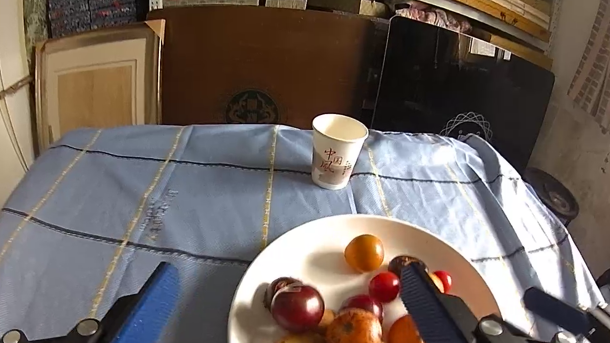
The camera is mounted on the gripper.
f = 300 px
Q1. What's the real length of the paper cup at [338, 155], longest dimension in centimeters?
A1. 10.3cm

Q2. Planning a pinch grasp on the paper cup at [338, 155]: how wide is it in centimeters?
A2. 6.0cm

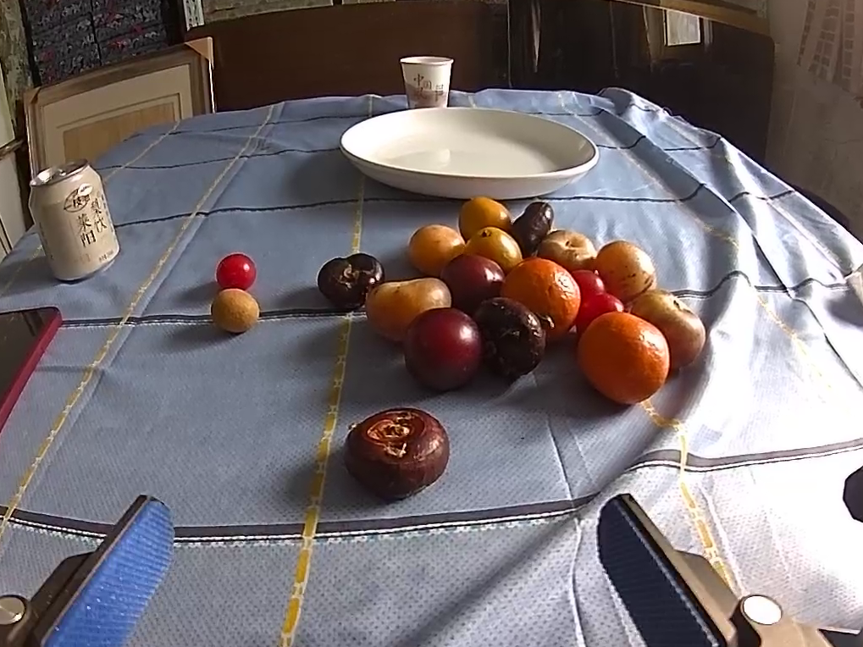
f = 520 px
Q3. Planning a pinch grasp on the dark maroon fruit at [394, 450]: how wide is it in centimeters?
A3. 4.0cm

